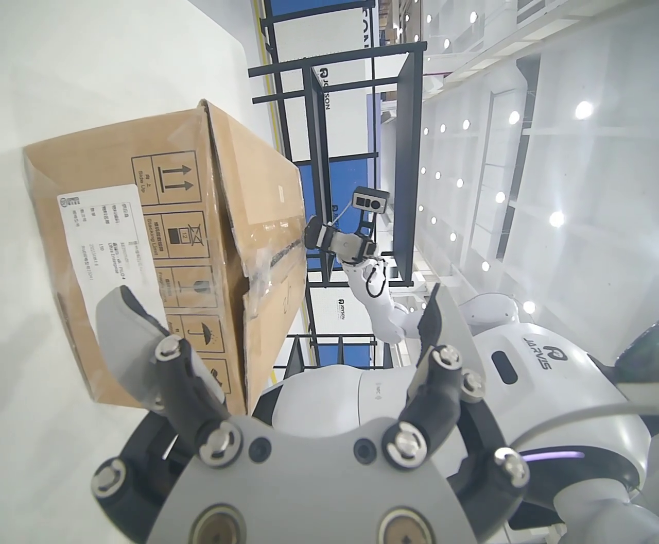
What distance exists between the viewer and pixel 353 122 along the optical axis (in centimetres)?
255.1

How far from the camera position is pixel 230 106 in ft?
1.704

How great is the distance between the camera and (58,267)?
186 mm

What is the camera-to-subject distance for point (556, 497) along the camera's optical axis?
0.982 ft

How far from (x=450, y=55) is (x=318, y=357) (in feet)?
20.967

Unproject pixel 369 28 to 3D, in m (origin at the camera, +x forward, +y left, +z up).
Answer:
(2.161, -0.512, 2.321)

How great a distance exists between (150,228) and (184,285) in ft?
0.150

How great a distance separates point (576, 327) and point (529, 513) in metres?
5.172

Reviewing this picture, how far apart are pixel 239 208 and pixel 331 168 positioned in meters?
2.902

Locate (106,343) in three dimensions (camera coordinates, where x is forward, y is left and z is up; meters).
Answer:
(0.074, 0.065, -0.021)

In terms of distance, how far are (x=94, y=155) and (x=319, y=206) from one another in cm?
81.1

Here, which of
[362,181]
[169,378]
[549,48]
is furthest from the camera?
[549,48]

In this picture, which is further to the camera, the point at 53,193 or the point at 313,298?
the point at 313,298

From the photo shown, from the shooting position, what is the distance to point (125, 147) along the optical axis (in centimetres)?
15.6

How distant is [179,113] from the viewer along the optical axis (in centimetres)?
14.8

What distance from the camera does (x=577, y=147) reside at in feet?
11.174

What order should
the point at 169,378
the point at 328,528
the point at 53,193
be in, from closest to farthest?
the point at 328,528 → the point at 169,378 → the point at 53,193

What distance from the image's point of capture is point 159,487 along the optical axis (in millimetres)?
62

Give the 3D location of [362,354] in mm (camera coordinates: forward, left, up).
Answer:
(3356, -648, -1059)

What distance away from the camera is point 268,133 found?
93.93 inches

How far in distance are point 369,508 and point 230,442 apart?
1.31 inches

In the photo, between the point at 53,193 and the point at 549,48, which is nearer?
the point at 53,193

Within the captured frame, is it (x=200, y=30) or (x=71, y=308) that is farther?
(x=200, y=30)
